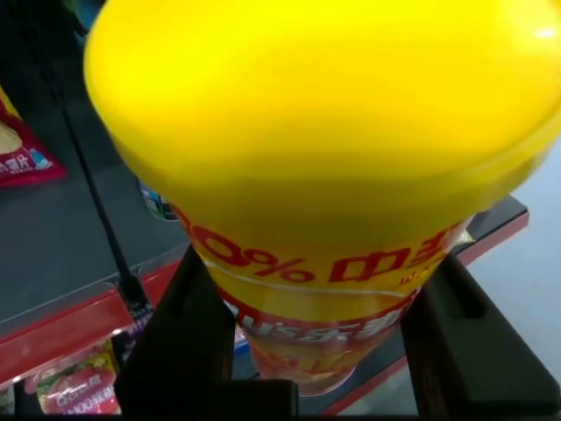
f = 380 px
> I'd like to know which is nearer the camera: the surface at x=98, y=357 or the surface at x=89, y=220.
surface at x=89, y=220
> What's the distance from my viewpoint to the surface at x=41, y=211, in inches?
14.1
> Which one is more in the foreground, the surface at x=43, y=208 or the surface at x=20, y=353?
surface at x=20, y=353
